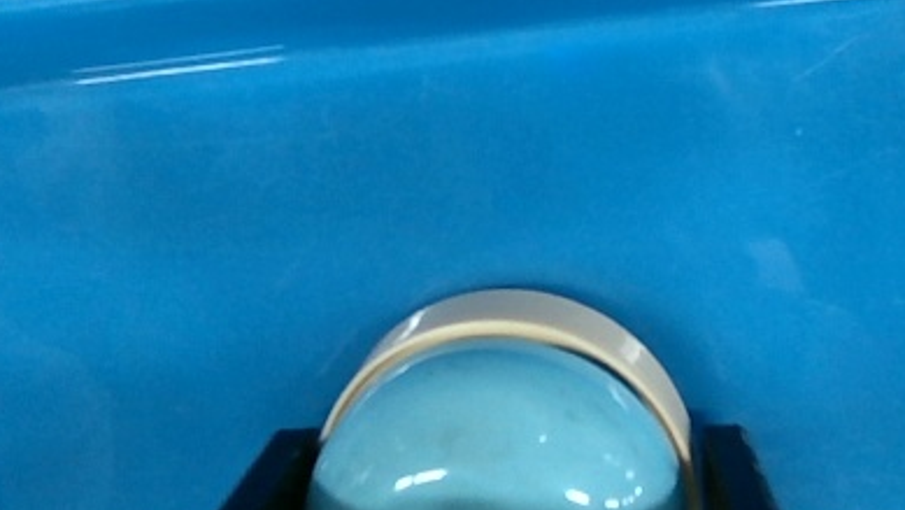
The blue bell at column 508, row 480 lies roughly 4.6cm from the fingertips.
